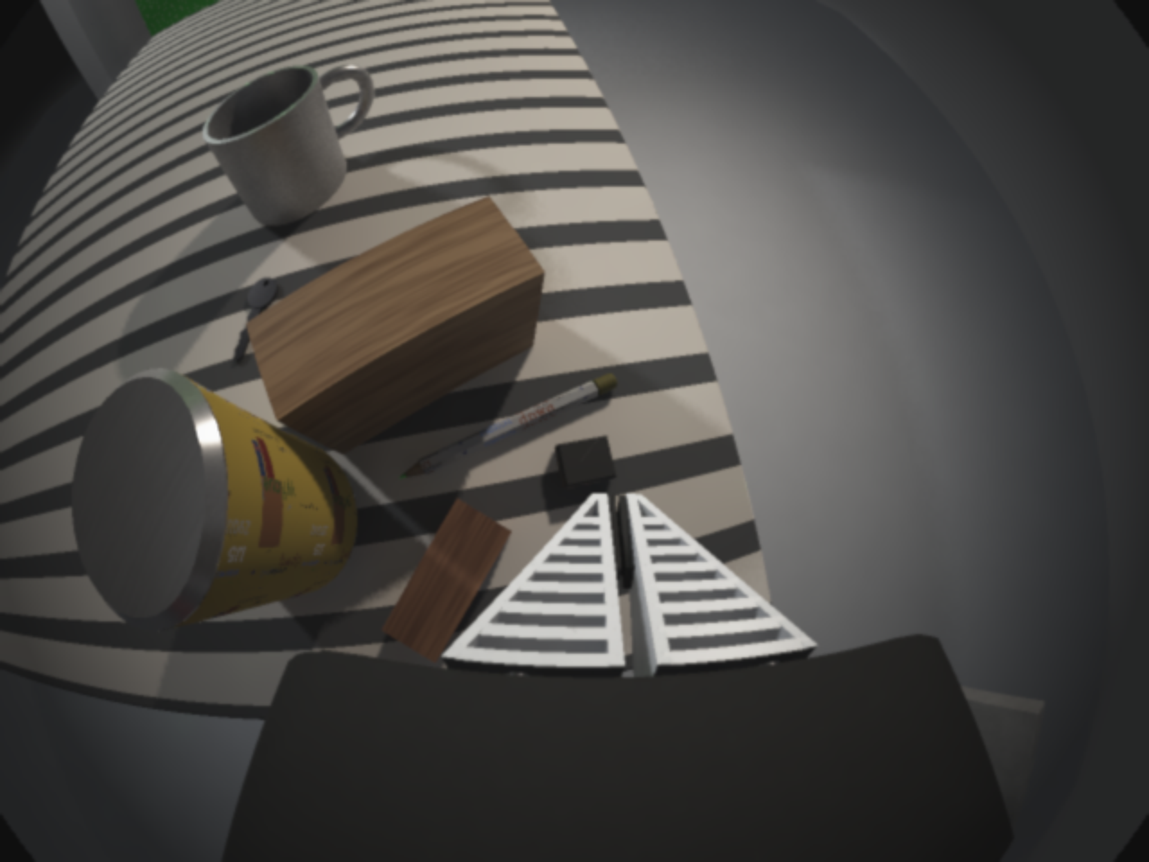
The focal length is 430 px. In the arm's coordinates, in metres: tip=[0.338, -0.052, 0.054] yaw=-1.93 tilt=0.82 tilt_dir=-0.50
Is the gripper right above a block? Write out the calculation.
Block: pixel (584, 462)
Going straight down, the gripper lands at: (565, 517)
Error right in the image ≈ 0.007 m
Error up in the image ≈ 0.024 m
Image right, in the arm's axes = (cos(yaw), sin(yaw)) = (cos(-1.93), sin(-1.93)) = (-0.352, -0.936)
Image up, in the arm's axes = (-sin(yaw), cos(yaw)) = (0.936, -0.352)
Move = error right × image right + error up × image up = 0.007 × (-0.352, -0.936) + 0.024 × (0.936, -0.352) = (0.020, -0.015) m
New position = tip + move = (0.338, -0.052) + (0.020, -0.015) = (0.358, -0.067) m
Length of the move = √(0.020² + (-0.015)²) = 0.025 m
Lined up (within 0.02 m)? 0.025 ≥ 0.02, so no
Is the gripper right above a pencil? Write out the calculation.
Pencil: pixel (512, 426)
Going straight down, the gripper lands at: (565, 517)
Error right in the image ≈ -0.026 m
Error up in the image ≈ 0.039 m
Image right, in the arm's axes = (cos(yaw), sin(yaw)) = (cos(-1.93), sin(-1.93)) = (-0.352, -0.936)
Image up, in the arm's axes = (-sin(yaw), cos(yaw)) = (0.936, -0.352)
Move = error right × image right + error up × image up = -0.026 × (-0.352, -0.936) + 0.039 × (0.936, -0.352) = (0.046, 0.011) m
New position = tip + move = (0.338, -0.052) + (0.046, 0.011) = (0.384, -0.041) m
Length of the move = √(0.046² + 0.011²) = 0.047 m
Lined up (within 0.02 m)? 0.047 ≥ 0.02, so no
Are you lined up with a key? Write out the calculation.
Key: pixel (257, 302)
Going straight down, the gripper lands at: (565, 517)
Error right in the image ≈ -0.181 m
Error up in the image ≈ 0.105 m
Image right, in the arm's axes = (cos(yaw), sin(yaw)) = (cos(-1.93), sin(-1.93)) = (-0.352, -0.936)
Image up, in the arm's axes = (-sin(yaw), cos(yaw)) = (0.936, -0.352)
Move = error right × image right + error up × image up = -0.181 × (-0.352, -0.936) + 0.105 × (0.936, -0.352) = (0.162, 0.132) m
New position = tip + move = (0.338, -0.052) + (0.162, 0.132) = (0.500, 0.080) m
Length of the move = √(0.162² + 0.132²) = 0.209 m
Lined up (within 0.02 m)? 0.209 ≥ 0.02, so no
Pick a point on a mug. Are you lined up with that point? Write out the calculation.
Mug: pixel (289, 146)
Going straight down, the gripper lands at: (565, 517)
Error right in the image ≈ -0.164 m
Error up in the image ≈ 0.177 m
Image right, in the arm's axes = (cos(yaw), sin(yaw)) = (cos(-1.93), sin(-1.93)) = (-0.352, -0.936)
Image up, in the arm's axes = (-sin(yaw), cos(yaw)) = (0.936, -0.352)
Move = error right × image right + error up × image up = -0.164 × (-0.352, -0.936) + 0.177 × (0.936, -0.352) = (0.223, 0.091) m
New position = tip + move = (0.338, -0.052) + (0.223, 0.091) = (0.561, 0.039) m
Length of the move = √(0.223² + 0.091²) = 0.241 m
Lined up (within 0.02 m)? 0.241 ≥ 0.02, so no
